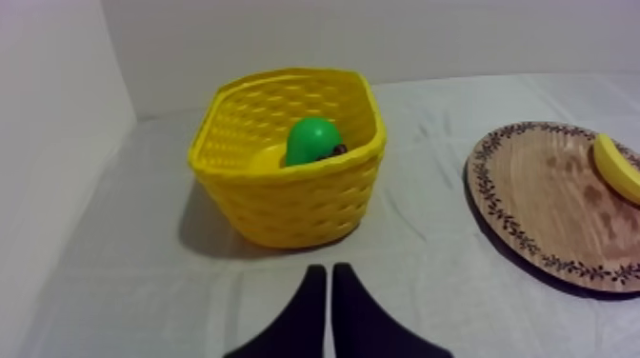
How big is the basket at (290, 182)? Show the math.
Actual span: about 18.1 cm
Edge pixels: (188, 158), (382, 158)
Span in the image = 382 - 188 = 194 px
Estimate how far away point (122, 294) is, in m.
0.348
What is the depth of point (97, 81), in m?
0.546
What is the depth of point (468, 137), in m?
0.510
